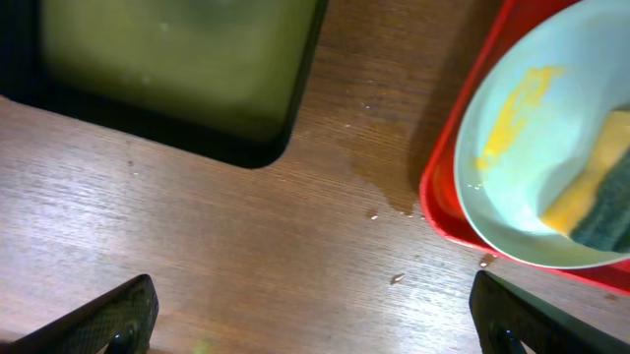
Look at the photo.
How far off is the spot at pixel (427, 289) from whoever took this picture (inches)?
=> ~11.0 inches.
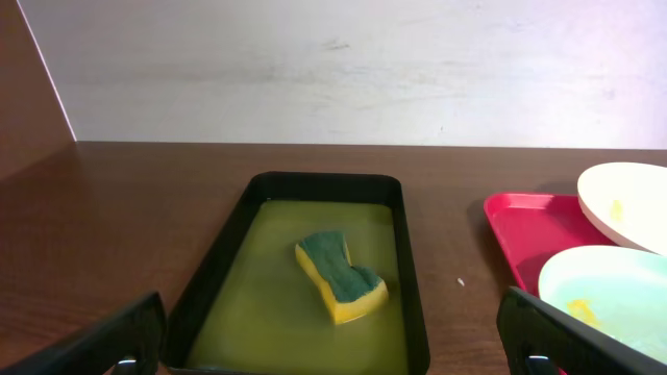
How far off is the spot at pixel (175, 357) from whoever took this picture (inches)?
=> ~9.7 inches.
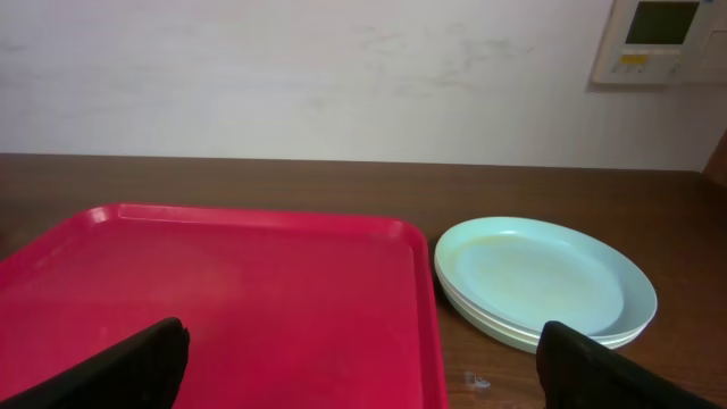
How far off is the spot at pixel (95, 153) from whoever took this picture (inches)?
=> ~25.0 inches.
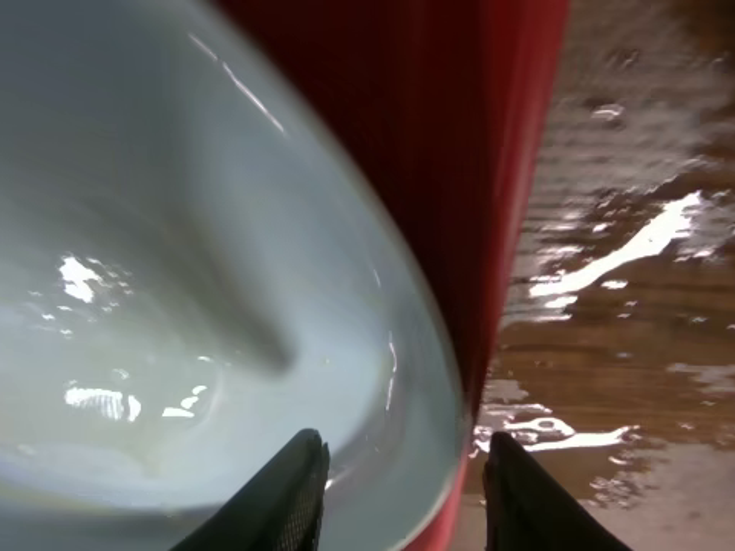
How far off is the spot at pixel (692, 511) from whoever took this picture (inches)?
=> ~5.5 inches.
